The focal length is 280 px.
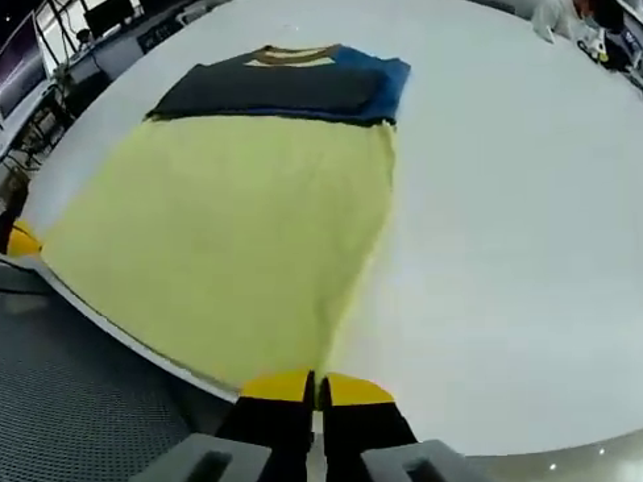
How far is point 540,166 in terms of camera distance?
20.9 centimetres

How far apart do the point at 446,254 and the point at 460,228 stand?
0.026 meters

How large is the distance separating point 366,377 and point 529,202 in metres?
0.197

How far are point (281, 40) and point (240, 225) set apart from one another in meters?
0.403

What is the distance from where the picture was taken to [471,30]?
1.324 feet

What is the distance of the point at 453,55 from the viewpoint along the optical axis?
0.329 meters

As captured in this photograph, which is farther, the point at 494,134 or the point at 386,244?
the point at 494,134

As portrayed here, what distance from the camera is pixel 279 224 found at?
198 millimetres

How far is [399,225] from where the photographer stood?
19.2cm

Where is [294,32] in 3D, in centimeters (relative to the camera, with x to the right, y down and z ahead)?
(-4.7, -39.7, 41.6)

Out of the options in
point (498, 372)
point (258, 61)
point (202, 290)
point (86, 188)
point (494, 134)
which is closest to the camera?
point (498, 372)

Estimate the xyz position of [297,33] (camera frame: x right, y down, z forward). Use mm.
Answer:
(-42, -388, 410)

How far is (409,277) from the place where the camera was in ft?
0.571

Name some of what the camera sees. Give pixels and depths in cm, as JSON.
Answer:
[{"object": "yellow cloth", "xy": [231, 245], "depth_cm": 19.3}]

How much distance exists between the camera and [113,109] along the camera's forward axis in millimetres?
382

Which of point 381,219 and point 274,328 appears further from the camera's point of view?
point 381,219

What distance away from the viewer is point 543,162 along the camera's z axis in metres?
0.212

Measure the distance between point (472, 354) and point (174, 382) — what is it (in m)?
0.201
